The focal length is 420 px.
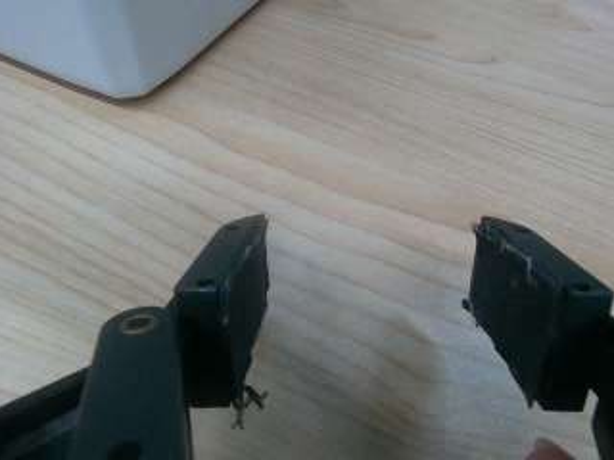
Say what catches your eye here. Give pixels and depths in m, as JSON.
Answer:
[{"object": "white box", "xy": [104, 46], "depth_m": 0.132}]

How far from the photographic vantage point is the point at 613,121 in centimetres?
18.1

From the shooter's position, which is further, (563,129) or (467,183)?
(563,129)

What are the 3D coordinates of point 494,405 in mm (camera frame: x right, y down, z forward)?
(50, 47, 109)

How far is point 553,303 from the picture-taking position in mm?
66

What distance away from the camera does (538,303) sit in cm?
7.0

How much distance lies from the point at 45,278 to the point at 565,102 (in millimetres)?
215

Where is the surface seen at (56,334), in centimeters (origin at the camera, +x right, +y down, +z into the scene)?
(-6.4, 2.7, 11.0)

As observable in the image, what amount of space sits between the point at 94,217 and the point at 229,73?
0.264 ft

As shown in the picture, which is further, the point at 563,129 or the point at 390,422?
the point at 563,129

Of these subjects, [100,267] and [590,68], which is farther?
[590,68]

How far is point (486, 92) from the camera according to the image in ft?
0.600

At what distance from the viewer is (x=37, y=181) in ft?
0.442

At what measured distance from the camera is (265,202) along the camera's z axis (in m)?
0.139

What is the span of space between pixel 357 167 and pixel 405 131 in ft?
0.098

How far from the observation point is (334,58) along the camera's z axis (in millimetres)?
185

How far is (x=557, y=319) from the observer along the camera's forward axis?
65mm

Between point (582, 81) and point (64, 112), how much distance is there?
0.228 metres
